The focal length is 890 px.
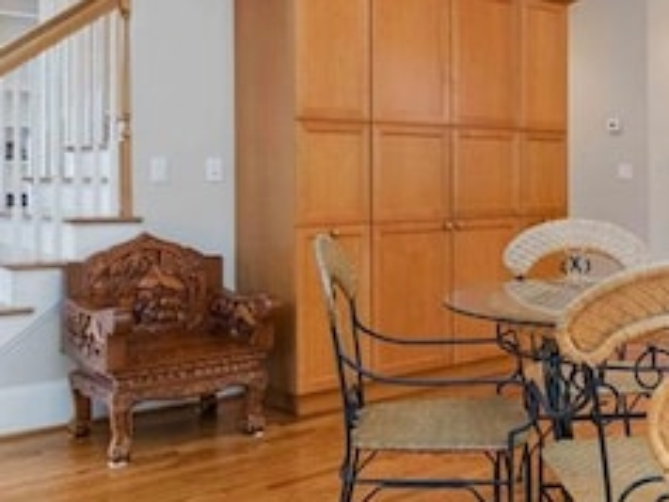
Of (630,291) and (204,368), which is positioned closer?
(630,291)

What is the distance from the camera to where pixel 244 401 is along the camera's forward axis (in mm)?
4107

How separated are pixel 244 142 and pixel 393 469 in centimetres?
181

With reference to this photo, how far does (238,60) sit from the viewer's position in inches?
173

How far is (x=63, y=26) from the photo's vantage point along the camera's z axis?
4.10 m

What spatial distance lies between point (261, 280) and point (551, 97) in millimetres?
1922

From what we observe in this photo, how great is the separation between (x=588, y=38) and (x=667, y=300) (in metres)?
5.36

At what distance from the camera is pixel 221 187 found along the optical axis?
4.45 m

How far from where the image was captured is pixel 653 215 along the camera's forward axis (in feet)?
19.9

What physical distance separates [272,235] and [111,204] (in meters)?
0.72

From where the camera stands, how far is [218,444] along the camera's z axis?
12.5 feet

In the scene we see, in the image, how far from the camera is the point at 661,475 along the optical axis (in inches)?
66.6

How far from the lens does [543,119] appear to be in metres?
4.79

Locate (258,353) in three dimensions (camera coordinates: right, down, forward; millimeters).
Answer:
(-288, 418, 3836)

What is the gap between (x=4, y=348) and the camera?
4034 mm

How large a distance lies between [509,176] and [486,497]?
2.12m

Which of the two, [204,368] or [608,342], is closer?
[608,342]

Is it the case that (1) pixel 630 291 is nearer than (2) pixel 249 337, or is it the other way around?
(1) pixel 630 291

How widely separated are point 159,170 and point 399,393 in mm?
1547

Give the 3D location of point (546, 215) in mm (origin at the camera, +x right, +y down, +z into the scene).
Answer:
(1188, -197, 4815)

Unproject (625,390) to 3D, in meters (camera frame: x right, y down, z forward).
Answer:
(0.84, 0.41, 2.49)
